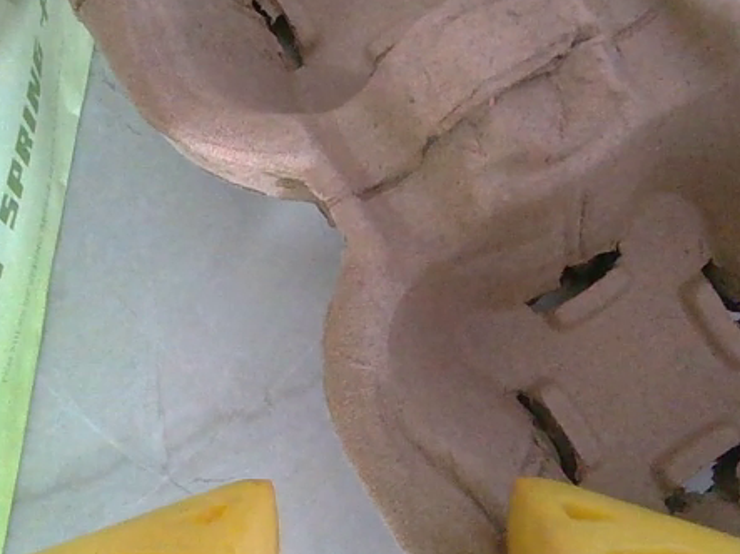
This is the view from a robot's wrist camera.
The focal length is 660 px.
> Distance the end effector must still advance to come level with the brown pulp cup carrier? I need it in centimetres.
Looks like 3.7 cm.
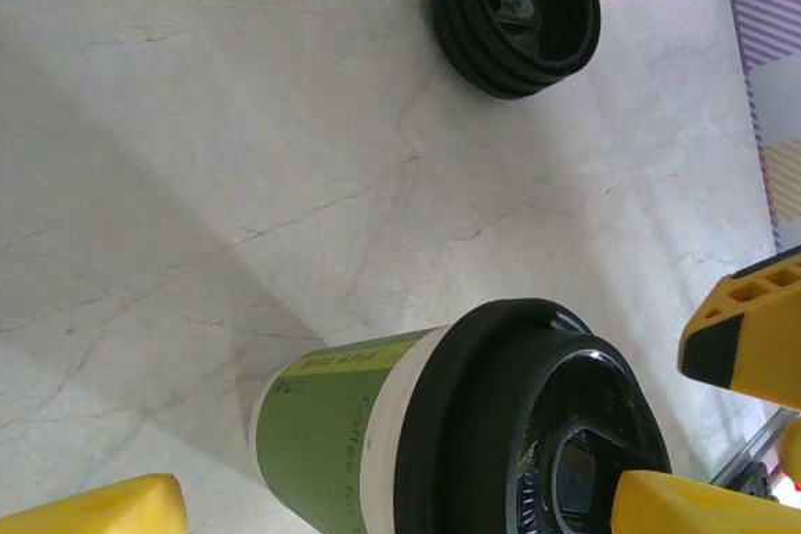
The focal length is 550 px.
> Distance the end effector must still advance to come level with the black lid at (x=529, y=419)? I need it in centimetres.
Looks like 2.2 cm.
